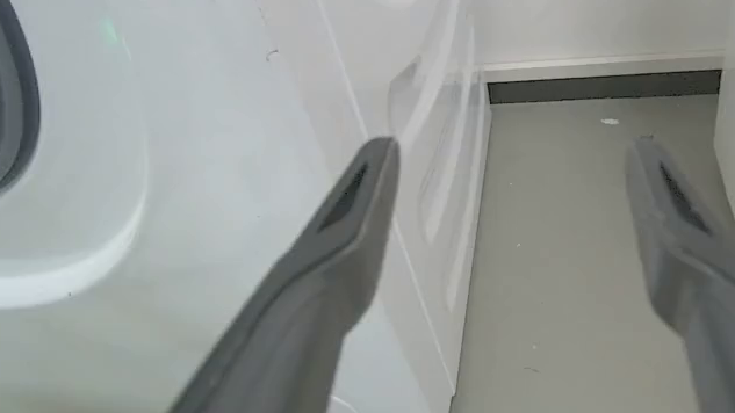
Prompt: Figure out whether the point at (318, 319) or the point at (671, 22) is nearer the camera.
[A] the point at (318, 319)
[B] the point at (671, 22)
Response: [A]

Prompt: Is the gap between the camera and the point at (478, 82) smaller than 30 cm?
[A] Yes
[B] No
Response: [B]

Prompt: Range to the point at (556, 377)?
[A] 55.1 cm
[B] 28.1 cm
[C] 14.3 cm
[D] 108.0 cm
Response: [A]

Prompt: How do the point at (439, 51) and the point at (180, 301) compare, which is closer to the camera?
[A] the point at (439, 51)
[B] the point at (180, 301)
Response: [B]

